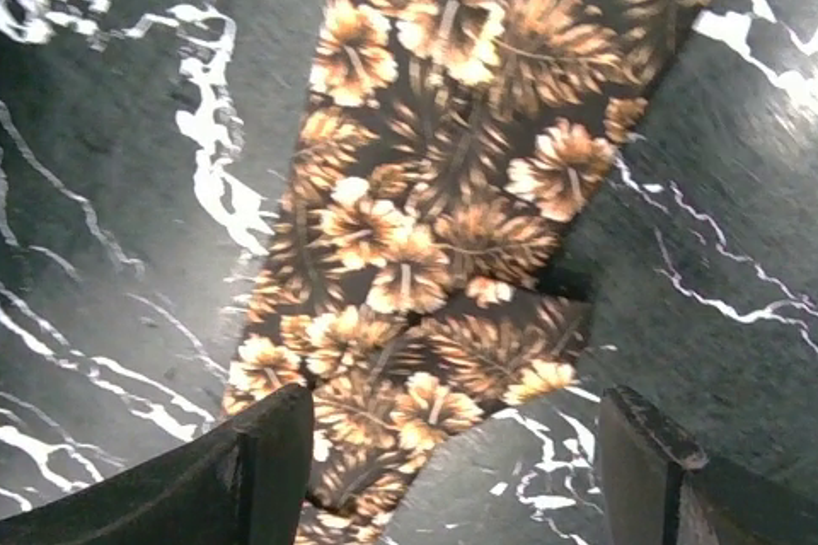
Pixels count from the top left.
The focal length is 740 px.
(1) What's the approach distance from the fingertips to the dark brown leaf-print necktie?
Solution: about 70 mm
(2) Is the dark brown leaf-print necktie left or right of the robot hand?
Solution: right
